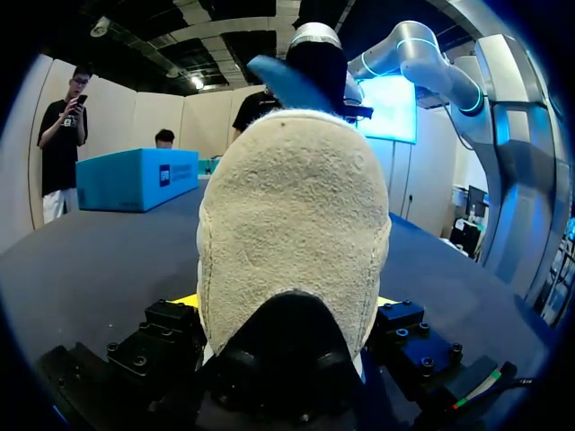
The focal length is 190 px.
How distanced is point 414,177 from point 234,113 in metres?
2.476

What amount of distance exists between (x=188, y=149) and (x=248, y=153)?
283.2 cm

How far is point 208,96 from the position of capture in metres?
2.093

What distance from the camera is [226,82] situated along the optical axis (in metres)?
3.157

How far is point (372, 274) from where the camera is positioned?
2.15 inches

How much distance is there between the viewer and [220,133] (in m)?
2.222

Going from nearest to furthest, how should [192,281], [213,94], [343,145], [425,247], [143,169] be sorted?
[343,145], [192,281], [425,247], [143,169], [213,94]

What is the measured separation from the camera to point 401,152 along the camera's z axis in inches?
77.05

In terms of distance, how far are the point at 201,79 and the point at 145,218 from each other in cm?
442.4

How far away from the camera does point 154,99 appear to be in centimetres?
171.7

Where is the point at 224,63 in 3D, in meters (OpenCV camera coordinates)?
(-1.280, -3.241, 2.780)

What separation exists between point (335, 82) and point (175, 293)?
260 millimetres

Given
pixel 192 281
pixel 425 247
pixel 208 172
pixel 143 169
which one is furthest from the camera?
pixel 208 172

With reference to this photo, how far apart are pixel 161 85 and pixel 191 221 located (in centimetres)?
454.0

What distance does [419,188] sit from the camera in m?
2.039

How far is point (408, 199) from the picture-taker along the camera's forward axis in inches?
82.94

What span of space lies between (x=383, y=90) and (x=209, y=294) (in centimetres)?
186.9

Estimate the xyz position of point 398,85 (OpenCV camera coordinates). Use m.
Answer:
(0.976, -1.164, 1.122)

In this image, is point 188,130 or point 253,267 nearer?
point 253,267

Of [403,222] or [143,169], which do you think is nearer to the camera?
[143,169]

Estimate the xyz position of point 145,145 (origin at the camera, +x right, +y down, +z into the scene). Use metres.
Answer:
(-1.819, -0.954, 1.818)

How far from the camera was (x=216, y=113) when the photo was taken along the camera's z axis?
2.153 metres

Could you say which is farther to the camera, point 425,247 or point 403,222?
point 403,222
